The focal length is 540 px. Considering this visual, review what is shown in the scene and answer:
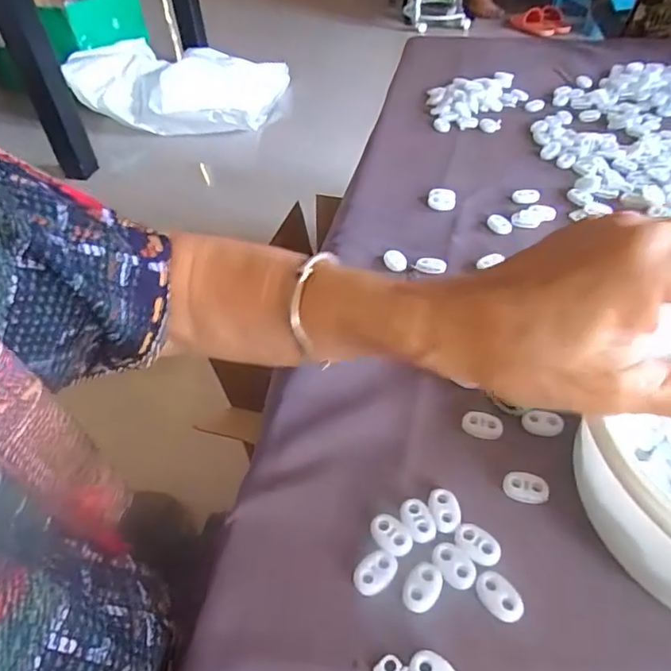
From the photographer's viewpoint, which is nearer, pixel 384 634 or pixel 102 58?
pixel 384 634

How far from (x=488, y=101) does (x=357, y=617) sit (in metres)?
0.545

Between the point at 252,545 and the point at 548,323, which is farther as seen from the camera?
the point at 252,545

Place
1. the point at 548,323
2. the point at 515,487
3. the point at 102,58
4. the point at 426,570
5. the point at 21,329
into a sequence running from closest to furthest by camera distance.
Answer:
the point at 548,323, the point at 21,329, the point at 426,570, the point at 515,487, the point at 102,58

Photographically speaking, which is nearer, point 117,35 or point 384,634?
point 384,634

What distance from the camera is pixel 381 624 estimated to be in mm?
243

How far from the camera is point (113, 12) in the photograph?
5.850 ft

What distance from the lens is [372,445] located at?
0.303 metres

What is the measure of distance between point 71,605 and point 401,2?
99.13 inches

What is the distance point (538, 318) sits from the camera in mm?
181

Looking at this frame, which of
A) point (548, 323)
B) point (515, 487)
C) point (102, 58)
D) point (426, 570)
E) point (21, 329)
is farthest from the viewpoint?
point (102, 58)

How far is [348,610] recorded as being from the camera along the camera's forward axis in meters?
0.250

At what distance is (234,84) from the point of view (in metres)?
1.734

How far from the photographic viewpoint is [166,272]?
0.276 metres

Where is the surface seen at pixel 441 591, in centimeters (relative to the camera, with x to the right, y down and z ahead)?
(4.9, 11.9, 25.1)

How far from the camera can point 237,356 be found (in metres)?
0.301

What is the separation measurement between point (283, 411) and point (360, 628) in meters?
0.122

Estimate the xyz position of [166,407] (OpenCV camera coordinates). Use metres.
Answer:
(-0.200, 0.085, 0.638)

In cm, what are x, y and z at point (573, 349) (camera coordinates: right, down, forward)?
(7.9, 0.5, 17.8)

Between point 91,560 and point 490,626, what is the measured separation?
0.180 meters

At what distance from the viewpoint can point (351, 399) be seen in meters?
0.324

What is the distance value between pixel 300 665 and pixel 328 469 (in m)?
0.092

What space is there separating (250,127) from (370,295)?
1.634 metres
